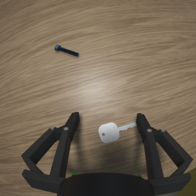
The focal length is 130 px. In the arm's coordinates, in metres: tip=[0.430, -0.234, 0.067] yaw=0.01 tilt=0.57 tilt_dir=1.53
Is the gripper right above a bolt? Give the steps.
Bolt: pixel (65, 50)
Going straight down, the gripper lands at: (107, 117)
Gap right in the picture ≈ -0.063 m
Gap up in the picture ≈ 0.093 m
Picture right, in the arm's axes = (cos(yaw), sin(yaw)) = (cos(0.01), sin(0.01)) = (1.000, 0.010)
Picture up, in the arm's axes = (-sin(yaw), cos(yaw)) = (-0.010, 1.000)
Move = gap right × picture right + gap up × picture up = -0.063 × (1.000, 0.010) + 0.093 × (-0.010, 1.000) = (-0.064, 0.092) m
Target = tip + move = (0.430, -0.234) + (-0.064, 0.092) = (0.366, -0.142) m
Distance to move = √((-0.064)² + 0.092²) = 0.112 m
Lined up (within 0.02 m)? 0.112 ≥ 0.02, so no
